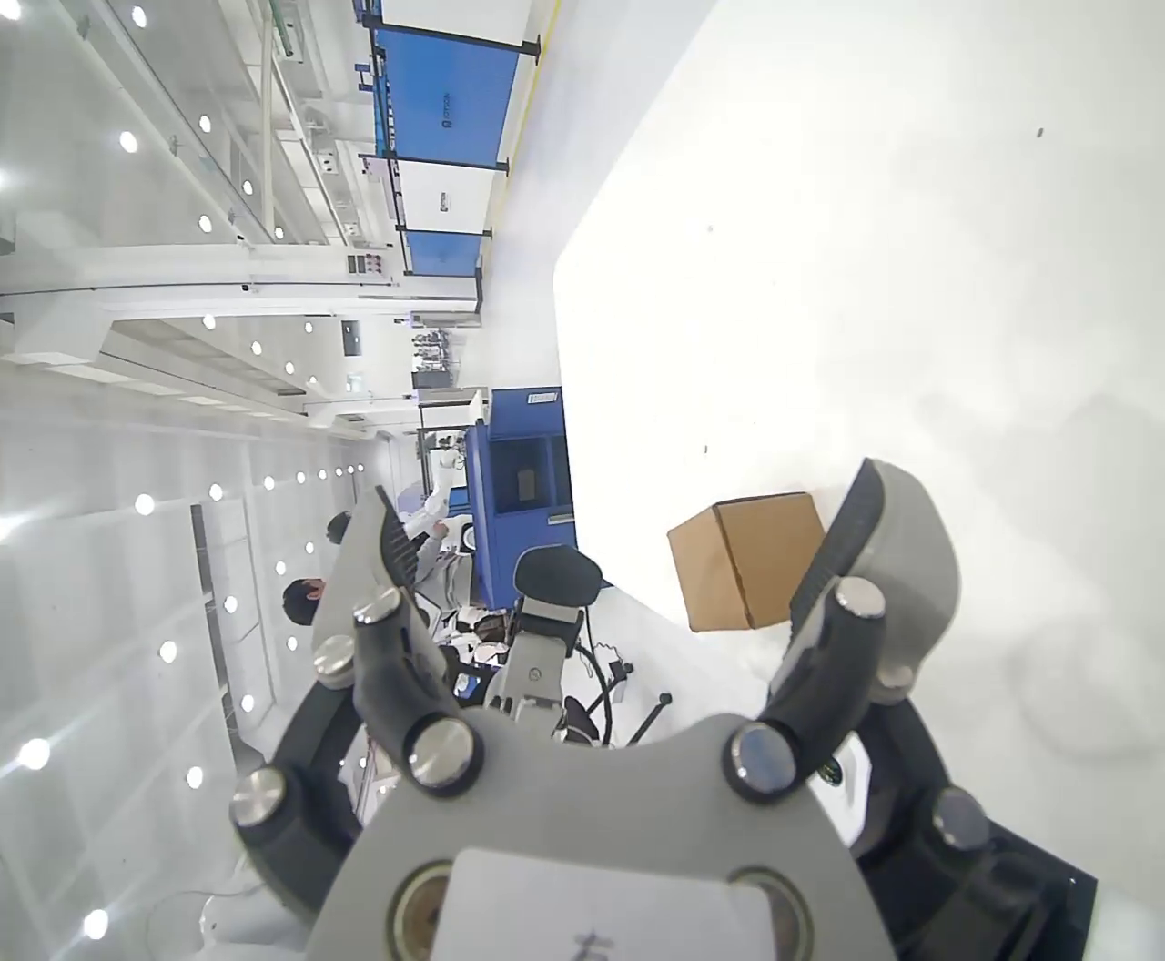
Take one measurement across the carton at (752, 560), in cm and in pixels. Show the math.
Physical size ~ 8.5 cm
Edge pixels: (737, 499), (769, 626)
Size in pixels = sqrt((769 - 737)**2 + (626 - 499)**2) = 131 px
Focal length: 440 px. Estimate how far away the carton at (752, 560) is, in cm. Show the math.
Distance from the camera = focal length * physical size / size in pixels = 440 * 8.5 / 131 = 28.5 cm
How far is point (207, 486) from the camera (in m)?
4.444
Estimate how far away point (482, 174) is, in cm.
420.9
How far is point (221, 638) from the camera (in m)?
4.186
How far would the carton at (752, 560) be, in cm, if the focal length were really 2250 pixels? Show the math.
Distance from the camera = focal length * physical size / size in pixels = 2250 * 8.5 / 131 = 146.0 cm
